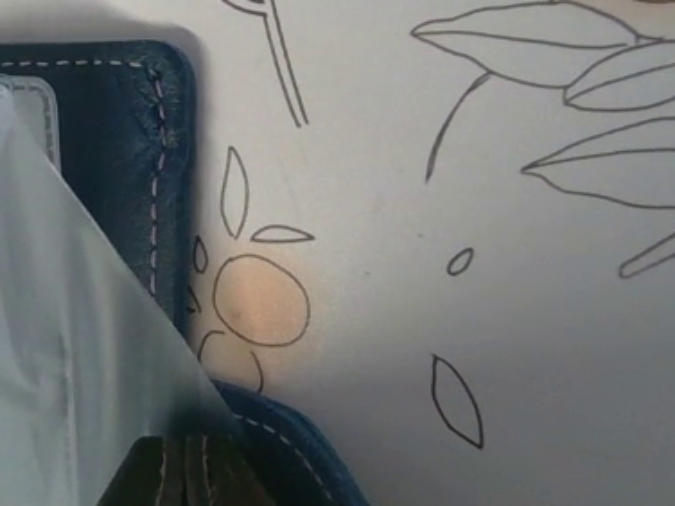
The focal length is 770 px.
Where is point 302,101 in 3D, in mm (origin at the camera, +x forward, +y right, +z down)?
(85, -4, -17)

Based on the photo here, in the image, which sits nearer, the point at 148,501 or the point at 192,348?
the point at 148,501

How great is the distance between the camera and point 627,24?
0.07m

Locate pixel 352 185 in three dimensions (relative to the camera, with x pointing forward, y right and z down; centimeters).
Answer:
(8.5, 0.1, -0.7)

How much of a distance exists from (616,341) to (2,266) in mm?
72

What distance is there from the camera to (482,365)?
0.08 metres

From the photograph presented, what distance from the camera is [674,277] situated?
75 millimetres

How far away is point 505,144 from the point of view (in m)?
0.08

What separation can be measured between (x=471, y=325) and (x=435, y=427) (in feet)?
0.04

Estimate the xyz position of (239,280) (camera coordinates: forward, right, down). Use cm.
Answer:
(9.2, -1.2, 0.3)

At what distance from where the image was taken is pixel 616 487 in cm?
8.1

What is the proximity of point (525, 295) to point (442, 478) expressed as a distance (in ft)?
0.07

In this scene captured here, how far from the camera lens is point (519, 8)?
75 mm

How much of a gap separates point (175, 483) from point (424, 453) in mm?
27

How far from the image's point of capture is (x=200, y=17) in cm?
8.7

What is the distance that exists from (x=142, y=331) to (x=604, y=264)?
0.05 metres

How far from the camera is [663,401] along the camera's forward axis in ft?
0.26

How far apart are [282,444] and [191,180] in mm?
33

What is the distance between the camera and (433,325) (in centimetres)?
8.4
